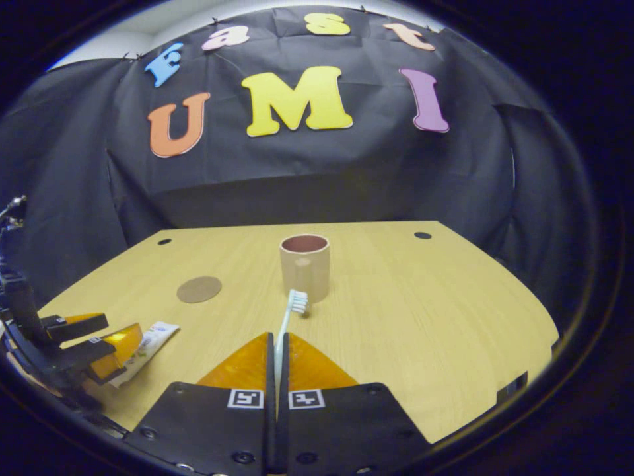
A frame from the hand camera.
Compared to the point at x=401, y=315, how much farther from the lens is the point at x=128, y=155? 331 mm
How far into the scene is the point at x=288, y=100, counting from the camera? 567 mm
The point at x=273, y=97 and the point at x=318, y=356: which of them is farther from the lens? the point at x=273, y=97
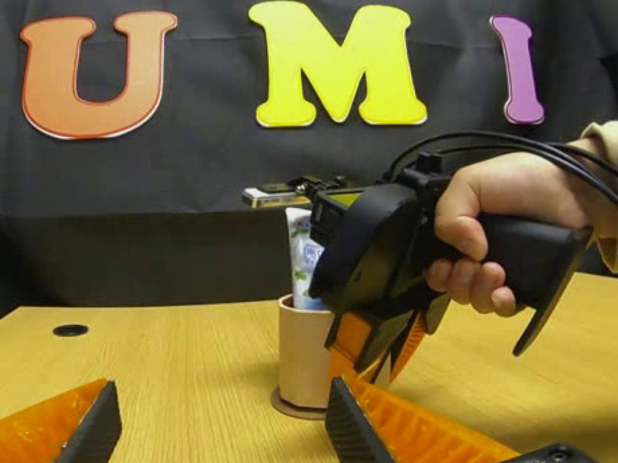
Compared to the point at x=347, y=112, how much farther from the lens is the point at x=587, y=86? 167 mm
How far into the scene is the point at x=296, y=55, counting from the camera? 778 mm
The point at x=163, y=11 and the point at x=492, y=39: which of them is farther from the lens? the point at x=492, y=39
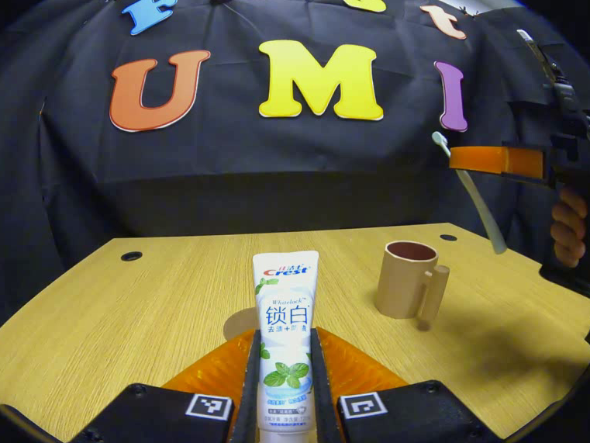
Compared to the point at x=165, y=127, how much farther from the lens is the point at x=375, y=186? 158 mm
How far into the scene is the point at x=199, y=365, counting from the camera? 89 mm
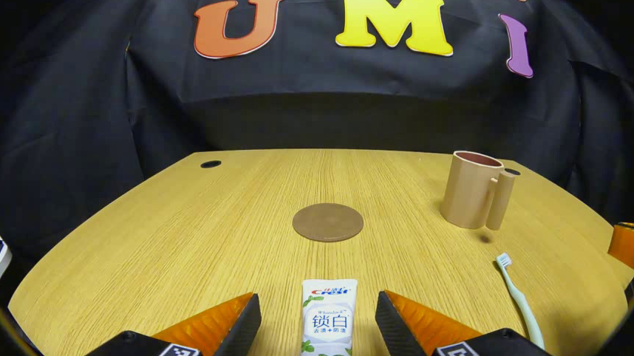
How far into the scene is the point at x=171, y=346, counting from the camera? 58 mm
